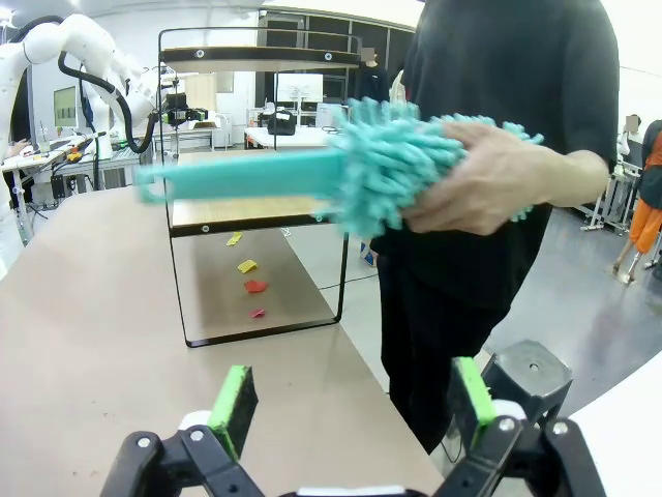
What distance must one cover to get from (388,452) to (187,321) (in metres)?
0.32

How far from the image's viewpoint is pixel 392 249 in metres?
0.70

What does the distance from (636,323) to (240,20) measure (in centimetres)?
505.2

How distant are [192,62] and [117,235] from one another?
0.56 metres

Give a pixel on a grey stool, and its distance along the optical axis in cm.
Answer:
(533, 378), 96.4 cm

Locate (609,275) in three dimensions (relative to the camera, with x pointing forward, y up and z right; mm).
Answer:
(2211, -125, 2145)

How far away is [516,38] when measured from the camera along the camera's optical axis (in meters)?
0.39

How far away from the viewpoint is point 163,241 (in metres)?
0.73

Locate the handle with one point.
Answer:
[248, 175]

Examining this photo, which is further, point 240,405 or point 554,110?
point 554,110

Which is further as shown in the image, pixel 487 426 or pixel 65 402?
pixel 65 402

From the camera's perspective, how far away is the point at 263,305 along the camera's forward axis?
52.9 centimetres

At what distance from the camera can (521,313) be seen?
6.175ft

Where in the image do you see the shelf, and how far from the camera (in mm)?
(248, 212), 430 mm

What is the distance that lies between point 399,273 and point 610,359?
1585mm

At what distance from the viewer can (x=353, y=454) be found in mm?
313

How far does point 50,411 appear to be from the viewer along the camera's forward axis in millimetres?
330

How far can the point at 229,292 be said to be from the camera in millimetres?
560

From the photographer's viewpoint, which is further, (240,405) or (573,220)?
(573,220)

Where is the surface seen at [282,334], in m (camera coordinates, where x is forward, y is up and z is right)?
(0.474, -0.097, -0.047)
